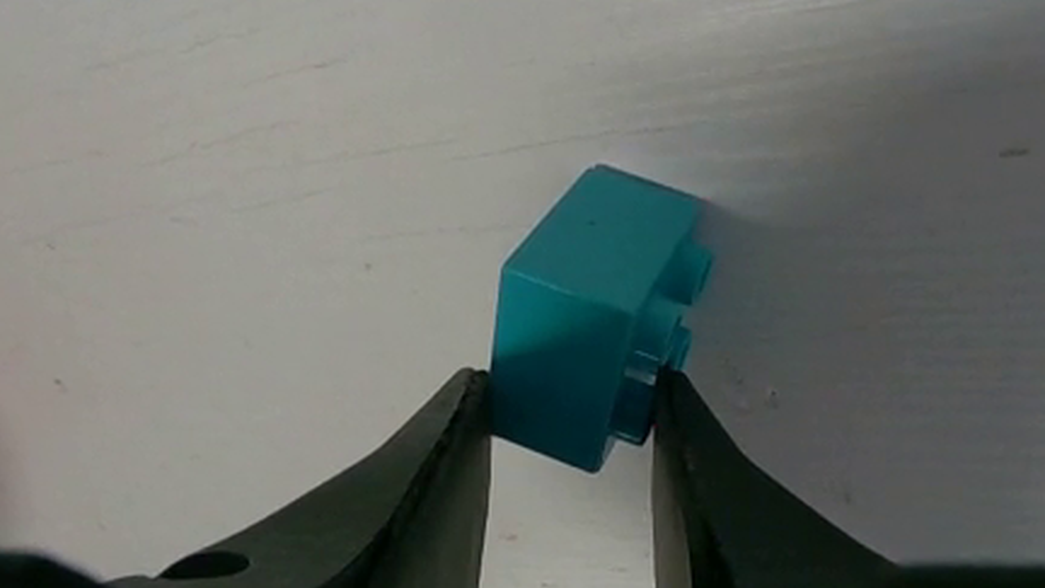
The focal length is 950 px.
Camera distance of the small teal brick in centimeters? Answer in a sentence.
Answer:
In camera coordinates, the small teal brick has a depth of 12.4 cm.
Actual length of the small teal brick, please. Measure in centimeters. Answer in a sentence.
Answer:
Along its longest axis, the small teal brick measures 4.4 cm.
